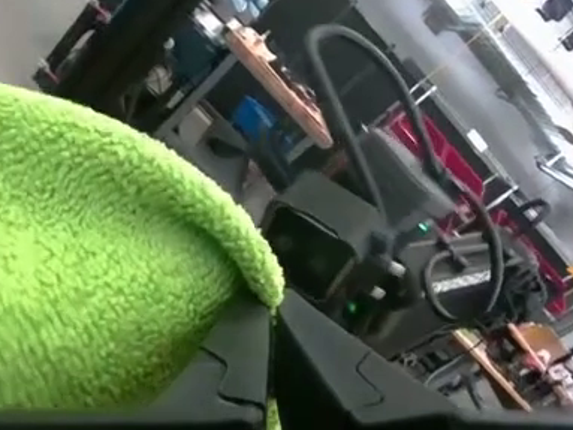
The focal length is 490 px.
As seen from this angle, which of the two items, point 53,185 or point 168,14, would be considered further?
point 168,14

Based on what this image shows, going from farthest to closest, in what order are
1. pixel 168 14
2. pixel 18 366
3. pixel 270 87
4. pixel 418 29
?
1. pixel 418 29
2. pixel 270 87
3. pixel 168 14
4. pixel 18 366

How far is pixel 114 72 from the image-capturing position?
359mm

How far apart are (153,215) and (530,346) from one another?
3.87 meters

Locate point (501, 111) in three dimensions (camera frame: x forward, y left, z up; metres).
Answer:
(3.986, -1.630, 0.789)

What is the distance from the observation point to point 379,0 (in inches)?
148.11

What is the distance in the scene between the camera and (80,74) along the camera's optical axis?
0.36 meters

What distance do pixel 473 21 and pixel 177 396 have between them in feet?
13.81

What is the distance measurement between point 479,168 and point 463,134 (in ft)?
1.05

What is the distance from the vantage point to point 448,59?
387.0 cm

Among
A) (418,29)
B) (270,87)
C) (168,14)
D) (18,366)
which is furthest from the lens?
(418,29)

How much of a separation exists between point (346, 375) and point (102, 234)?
0.05 m

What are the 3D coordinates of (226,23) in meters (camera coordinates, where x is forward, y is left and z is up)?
(2.165, 0.272, 0.853)

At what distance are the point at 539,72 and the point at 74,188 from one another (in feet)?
14.16

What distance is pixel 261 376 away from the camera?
6.7 cm

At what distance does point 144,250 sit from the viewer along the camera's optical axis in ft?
0.31

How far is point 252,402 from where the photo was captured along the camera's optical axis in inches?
2.36

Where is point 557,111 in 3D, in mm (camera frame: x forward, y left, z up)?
(3929, -1999, 768)

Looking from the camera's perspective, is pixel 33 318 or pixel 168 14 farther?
pixel 168 14

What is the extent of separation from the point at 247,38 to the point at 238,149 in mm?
925

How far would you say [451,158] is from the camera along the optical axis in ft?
12.83

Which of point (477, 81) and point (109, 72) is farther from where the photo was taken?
point (477, 81)

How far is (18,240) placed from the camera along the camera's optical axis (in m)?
0.08
